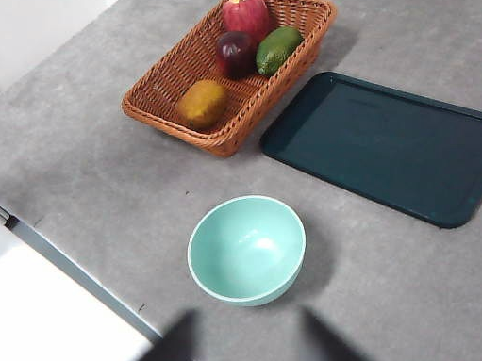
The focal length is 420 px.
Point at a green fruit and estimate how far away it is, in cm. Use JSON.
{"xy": [281, 42], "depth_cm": 57.3}
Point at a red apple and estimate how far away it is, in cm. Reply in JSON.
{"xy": [243, 11], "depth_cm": 60.9}
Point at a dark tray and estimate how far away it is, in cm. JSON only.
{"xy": [425, 157], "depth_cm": 48.6}
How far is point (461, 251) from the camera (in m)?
0.421
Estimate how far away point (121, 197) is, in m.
0.567
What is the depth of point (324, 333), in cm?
10.2
